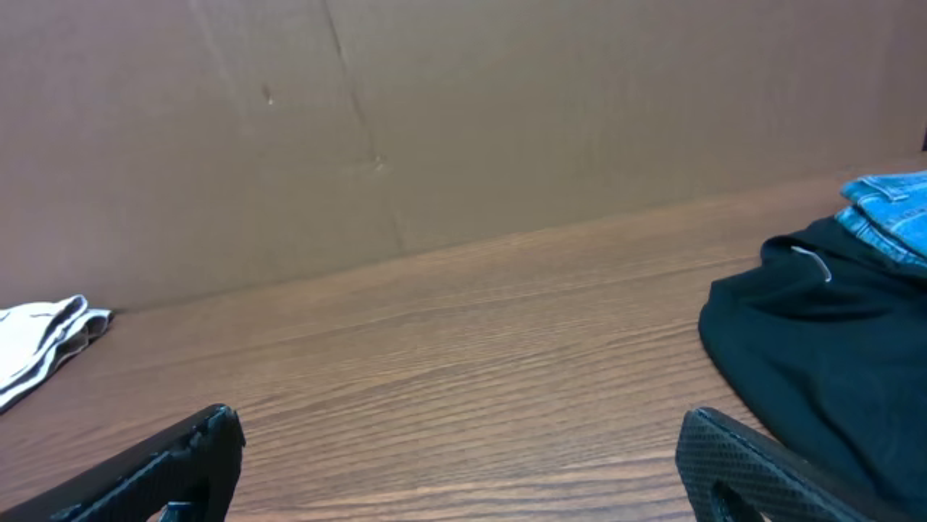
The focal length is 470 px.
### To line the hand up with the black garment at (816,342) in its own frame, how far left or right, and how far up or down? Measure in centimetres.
The gripper should go 24.3 cm to the right and 11.3 cm down.

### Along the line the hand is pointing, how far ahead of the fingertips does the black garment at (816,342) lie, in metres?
I'd say 0.196 m.

